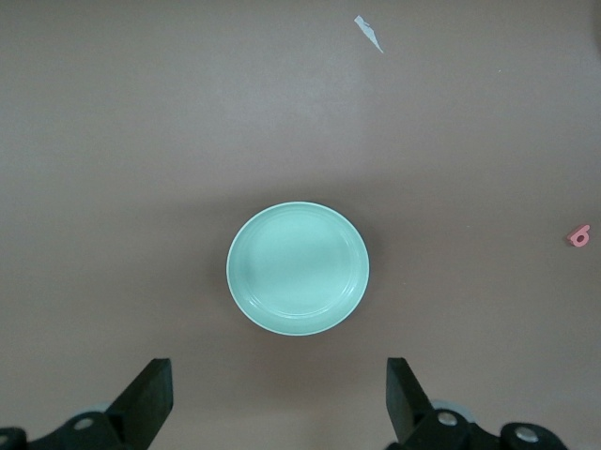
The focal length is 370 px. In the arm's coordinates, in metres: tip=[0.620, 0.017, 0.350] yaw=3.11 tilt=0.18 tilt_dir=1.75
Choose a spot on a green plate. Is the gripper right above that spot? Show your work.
Green plate: at (297, 258)
Going straight down, the gripper lands at: (285, 208)
Error right in the picture ≈ 0.014 m
Error up in the picture ≈ -0.075 m
Picture right, in the arm's axes = (cos(yaw), sin(yaw)) = (cos(3.11), sin(3.11)) = (-1.000, 0.032)
Picture up, in the arm's axes = (-sin(yaw), cos(yaw)) = (-0.032, -1.000)
Move = error right × picture right + error up × picture up = 0.014 × (-1.000, 0.032) + (-0.075) × (-0.032, -1.000) = (-0.012, 0.075) m
Goal = tip + move = (0.620, 0.017) + (-0.012, 0.075) = (0.608, 0.092) m
Length of the move = √((-0.012)² + 0.075²) = 0.076 m
Lined up (within 0.02 m)? 0.076 ≥ 0.02, so no
